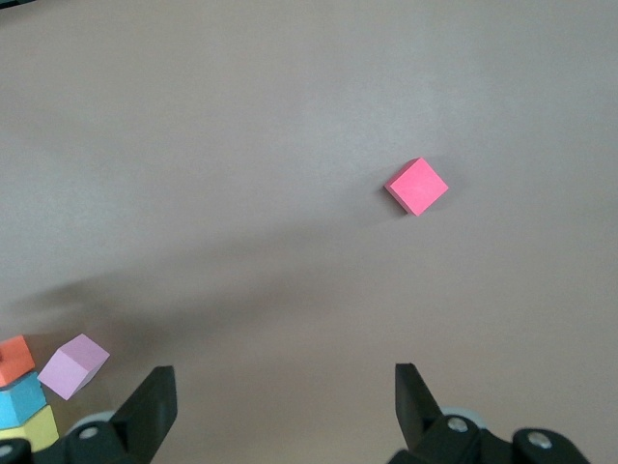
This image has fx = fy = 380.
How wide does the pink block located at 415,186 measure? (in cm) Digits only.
6.4
